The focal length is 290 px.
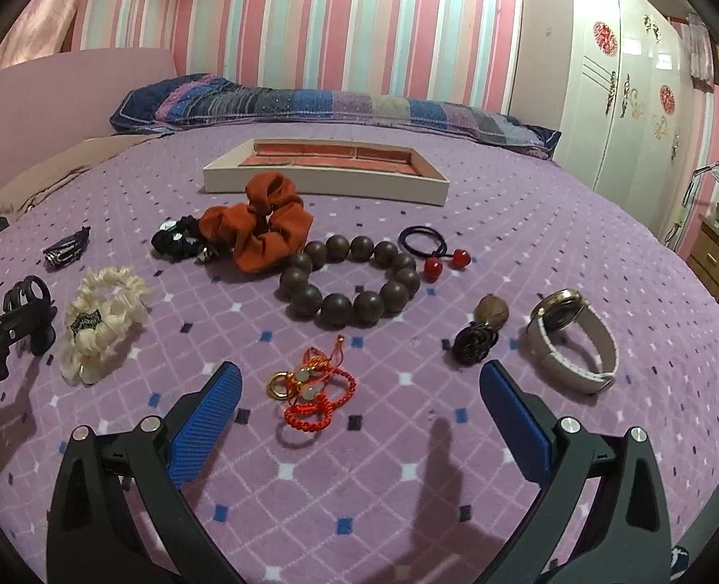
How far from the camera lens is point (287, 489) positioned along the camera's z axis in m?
0.10

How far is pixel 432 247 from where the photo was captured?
0.27m

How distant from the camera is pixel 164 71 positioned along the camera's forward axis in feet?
3.58

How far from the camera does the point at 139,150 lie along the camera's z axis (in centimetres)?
62.5

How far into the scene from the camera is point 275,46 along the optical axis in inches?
48.88

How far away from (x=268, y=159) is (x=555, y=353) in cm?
53.6

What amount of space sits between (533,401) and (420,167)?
488mm

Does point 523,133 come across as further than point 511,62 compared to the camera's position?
No

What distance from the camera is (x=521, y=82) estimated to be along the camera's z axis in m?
1.28

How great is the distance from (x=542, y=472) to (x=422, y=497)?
0.07m

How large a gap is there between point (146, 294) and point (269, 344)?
0.09 meters

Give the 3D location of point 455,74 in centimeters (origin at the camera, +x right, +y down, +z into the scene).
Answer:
(61.5, -138.1, 138.1)

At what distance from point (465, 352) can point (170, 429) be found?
0.478 feet

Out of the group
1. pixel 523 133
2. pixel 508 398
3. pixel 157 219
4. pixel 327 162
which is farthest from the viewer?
pixel 523 133

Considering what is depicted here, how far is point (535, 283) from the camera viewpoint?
237 millimetres

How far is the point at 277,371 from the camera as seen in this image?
0.14 metres

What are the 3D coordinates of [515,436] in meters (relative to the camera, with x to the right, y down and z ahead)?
(0.052, 0.049, 0.077)

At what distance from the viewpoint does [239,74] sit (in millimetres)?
1331

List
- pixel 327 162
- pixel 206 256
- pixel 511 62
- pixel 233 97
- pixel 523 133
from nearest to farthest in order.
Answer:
1. pixel 206 256
2. pixel 327 162
3. pixel 233 97
4. pixel 523 133
5. pixel 511 62

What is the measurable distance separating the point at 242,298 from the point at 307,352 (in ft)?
0.22

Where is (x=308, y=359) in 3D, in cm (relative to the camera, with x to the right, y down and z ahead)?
(-2.7, 3.7, 15.1)

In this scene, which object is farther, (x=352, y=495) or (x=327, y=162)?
(x=327, y=162)

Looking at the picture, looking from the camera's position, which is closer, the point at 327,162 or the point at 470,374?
the point at 470,374
